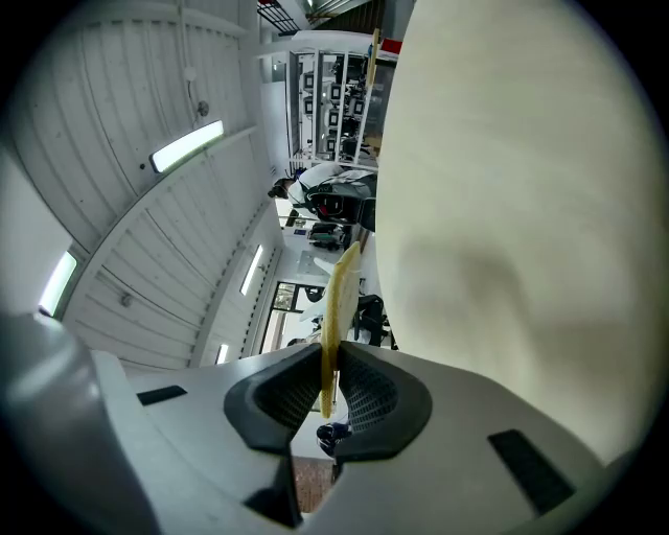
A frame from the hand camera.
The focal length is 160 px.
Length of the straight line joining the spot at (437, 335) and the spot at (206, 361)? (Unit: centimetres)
About 348.6 cm

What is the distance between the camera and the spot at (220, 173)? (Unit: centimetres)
About 213.2 cm

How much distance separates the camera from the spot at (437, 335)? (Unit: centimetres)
About 20.0 cm

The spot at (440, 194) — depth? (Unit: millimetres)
About 221 mm

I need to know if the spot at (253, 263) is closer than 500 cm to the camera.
Yes

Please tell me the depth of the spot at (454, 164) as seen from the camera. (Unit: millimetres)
About 179 mm

